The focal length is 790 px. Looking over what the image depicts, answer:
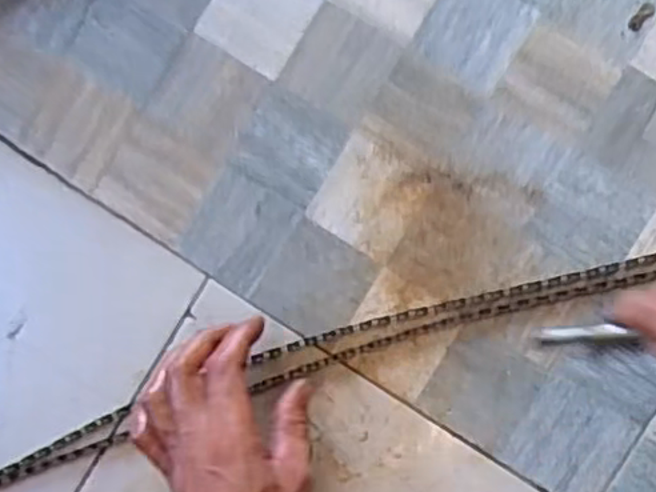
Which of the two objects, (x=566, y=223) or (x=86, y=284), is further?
(x=86, y=284)

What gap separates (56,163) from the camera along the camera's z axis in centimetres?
57.9

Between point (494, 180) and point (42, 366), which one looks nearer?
point (494, 180)

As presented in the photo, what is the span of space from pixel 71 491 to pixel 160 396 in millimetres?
131

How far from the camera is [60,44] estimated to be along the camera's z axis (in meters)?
0.585

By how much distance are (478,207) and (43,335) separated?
0.314 meters

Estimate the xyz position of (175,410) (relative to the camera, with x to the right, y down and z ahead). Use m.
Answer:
(-0.089, 0.097, 0.473)

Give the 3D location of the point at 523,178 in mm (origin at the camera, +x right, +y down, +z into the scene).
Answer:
(128, -45, 510)

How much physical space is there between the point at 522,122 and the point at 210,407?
10.50 inches

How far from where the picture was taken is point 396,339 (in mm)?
516

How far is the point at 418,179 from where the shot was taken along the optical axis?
0.525 meters

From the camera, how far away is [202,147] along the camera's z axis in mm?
556

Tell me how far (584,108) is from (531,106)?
0.113 feet

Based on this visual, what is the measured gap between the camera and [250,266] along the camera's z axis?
21.29 inches

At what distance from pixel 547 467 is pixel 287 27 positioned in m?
0.339

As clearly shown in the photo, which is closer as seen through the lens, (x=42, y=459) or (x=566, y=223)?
(x=566, y=223)

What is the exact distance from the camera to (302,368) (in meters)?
0.526

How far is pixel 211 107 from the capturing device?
21.93 inches

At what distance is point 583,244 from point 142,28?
1.089ft

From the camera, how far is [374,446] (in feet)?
1.695

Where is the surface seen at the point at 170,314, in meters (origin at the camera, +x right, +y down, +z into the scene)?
(-0.105, 0.047, 0.548)
